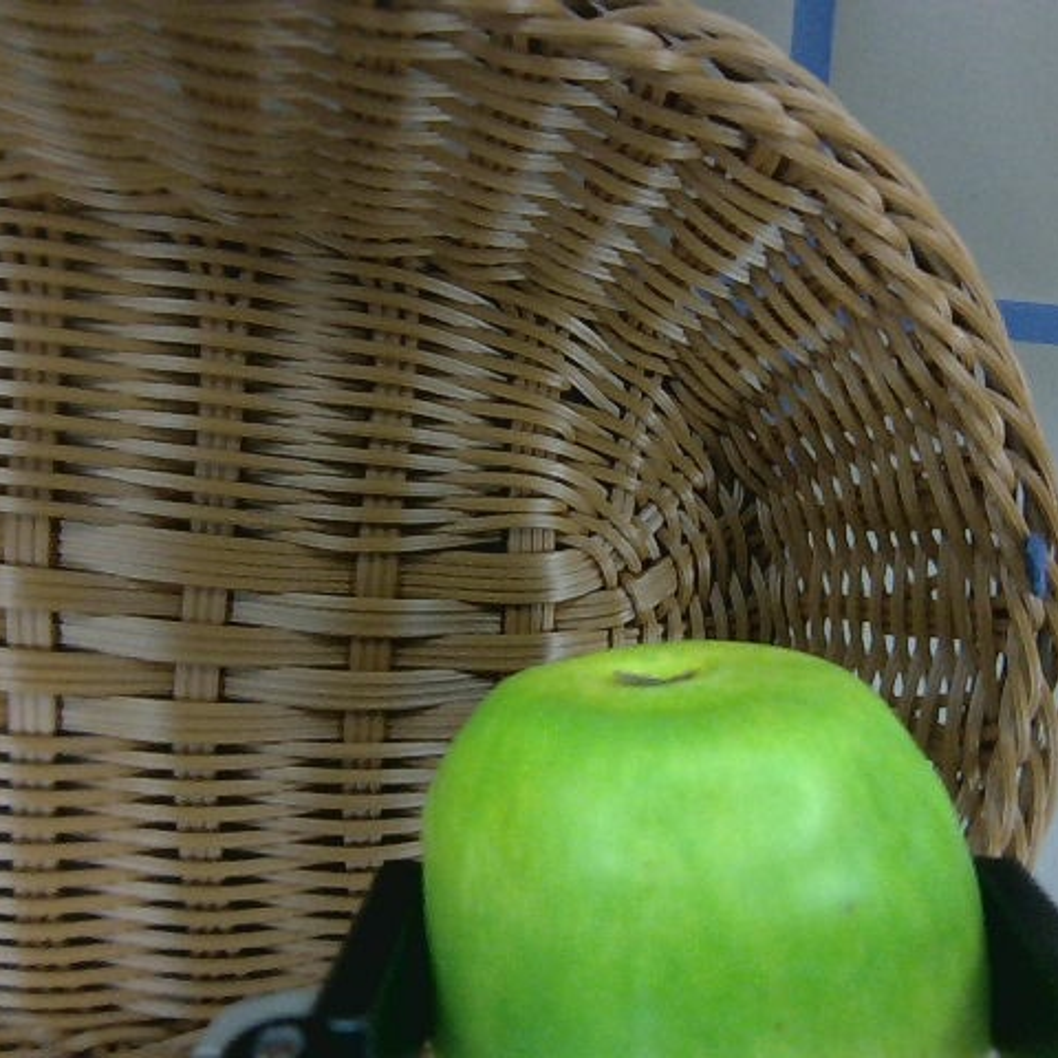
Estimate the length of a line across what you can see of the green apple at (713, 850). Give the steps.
Actual size ~ 7.6 cm
Edge pixels: (424, 850), (968, 850)
Apparent size = 968 - 424 = 544 px
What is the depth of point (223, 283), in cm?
20.8
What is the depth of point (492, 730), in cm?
15.2
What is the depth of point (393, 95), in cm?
18.0
